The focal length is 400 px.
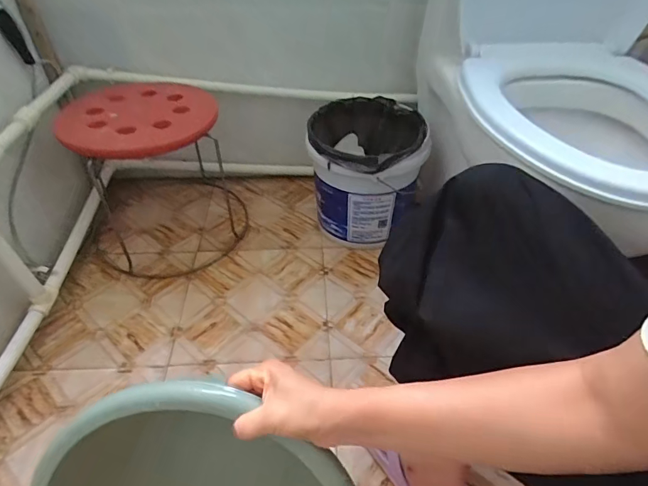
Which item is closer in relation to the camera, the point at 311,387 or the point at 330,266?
the point at 311,387

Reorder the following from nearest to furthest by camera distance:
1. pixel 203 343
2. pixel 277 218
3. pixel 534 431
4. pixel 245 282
1. pixel 534 431
2. pixel 203 343
3. pixel 245 282
4. pixel 277 218

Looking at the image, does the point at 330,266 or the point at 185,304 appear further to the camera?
the point at 330,266

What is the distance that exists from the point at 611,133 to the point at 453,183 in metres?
0.472

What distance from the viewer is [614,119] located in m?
0.695

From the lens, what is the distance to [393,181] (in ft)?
2.655

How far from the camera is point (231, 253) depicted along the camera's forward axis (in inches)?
36.92

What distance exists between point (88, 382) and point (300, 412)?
0.535 m

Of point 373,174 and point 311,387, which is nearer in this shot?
point 311,387

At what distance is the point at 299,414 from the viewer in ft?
1.139

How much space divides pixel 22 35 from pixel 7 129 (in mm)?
211

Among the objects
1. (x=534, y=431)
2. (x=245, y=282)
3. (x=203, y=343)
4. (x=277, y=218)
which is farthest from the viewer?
(x=277, y=218)

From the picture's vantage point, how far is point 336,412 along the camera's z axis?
0.348 m

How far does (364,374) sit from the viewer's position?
72.7cm

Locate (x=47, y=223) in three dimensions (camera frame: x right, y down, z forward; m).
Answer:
(-0.606, -0.043, 0.882)

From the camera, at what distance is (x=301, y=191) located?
1107 millimetres

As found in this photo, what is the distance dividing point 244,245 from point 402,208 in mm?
376

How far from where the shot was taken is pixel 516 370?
36.1 cm

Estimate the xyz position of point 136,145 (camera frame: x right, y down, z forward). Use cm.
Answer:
(-33.0, -17.1, 70.9)

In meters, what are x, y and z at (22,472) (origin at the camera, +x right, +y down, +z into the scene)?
(-0.448, 0.342, 0.599)

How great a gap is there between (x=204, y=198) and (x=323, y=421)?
2.784ft

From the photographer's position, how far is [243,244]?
958 millimetres

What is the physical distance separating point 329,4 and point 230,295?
2.261 ft
